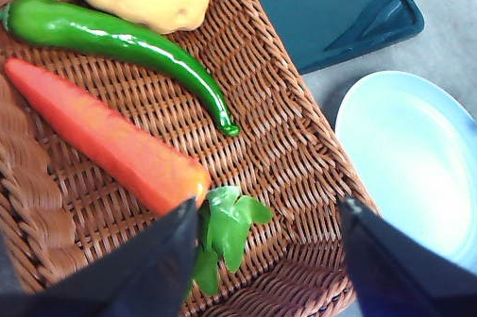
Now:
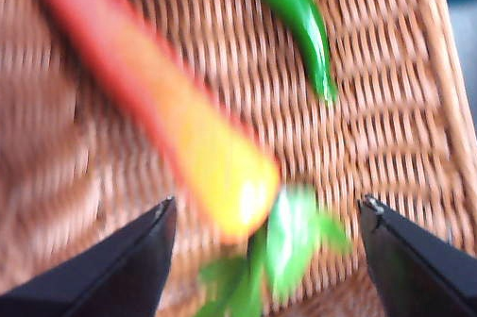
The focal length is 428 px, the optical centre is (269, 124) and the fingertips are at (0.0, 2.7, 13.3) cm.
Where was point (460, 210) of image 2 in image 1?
[336, 175]
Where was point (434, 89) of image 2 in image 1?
[299, 107]
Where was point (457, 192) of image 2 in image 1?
[332, 164]
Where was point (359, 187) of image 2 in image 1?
[272, 191]
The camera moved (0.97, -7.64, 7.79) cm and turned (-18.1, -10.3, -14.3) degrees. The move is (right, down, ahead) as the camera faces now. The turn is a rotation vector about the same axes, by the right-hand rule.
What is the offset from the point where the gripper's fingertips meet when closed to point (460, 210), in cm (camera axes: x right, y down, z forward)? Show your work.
Match in image 1: (336, 175)
Lens distortion: small
Corrected for the turn = (336, 175) rotated by (18.1, 10.3, 14.3) degrees = (420, 65)
Disparity in y = 65 - 210 = -145 px
Pixels from centre = 65 - 124 = -59 px
Depth = (focal length * move down - pixels from centre * move ahead) / disparity = (428 * (-7.64) - (-59) * 7.79) / (-145) = (-3269.92 - (-459.61)) / (-145) = -2810.31 / (-145) = 19.4 cm
Right of the camera = (x - centre x) * depth / focal length = (460 - 269) * 19.4 / 428 = 8.7 cm
Down from the camera = (y - centre y) * depth / focal length = (210 - 124) * 19.4 / 428 = 3.9 cm
Offset = (right, down, depth) - fingertips = (8.7, 3.9, 19.4) - (0.0, 2.7, 13.3) = (8.7, 1.2, 6.1) cm
If I closed now, would that point be between the fingertips? no
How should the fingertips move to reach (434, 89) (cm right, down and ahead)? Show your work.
Match in image 1: (299, 107)
Lens distortion: small
Corrected for the turn = (299, 107) rotated by (18.1, 10.3, 14.3) degrees = (404, -17)
Disparity in y = -17 - 89 = -106 px
Pixels from centre = -17 - 124 = -141 px
Depth = (focal length * move down - pixels from centre * move ahead) / disparity = (428 * (-7.64) - (-141) * 7.79) / (-106) = (-3269.92 - (-1098.39)) / (-106) = -2171.53 / (-106) = 20.5 cm
Right of the camera = (x - centre x) * depth / focal length = (434 - 269) * 20.5 / 428 = 7.9 cm
Down from the camera = (y - centre y) * depth / focal length = (89 - 124) * 20.5 / 428 = -1.7 cm
Offset = (right, down, depth) - fingertips = (7.9, -1.7, 20.5) - (0.0, 2.7, 13.3) = (7.9, -4.4, 7.2) cm
If I closed now, would that point be between the fingertips? no
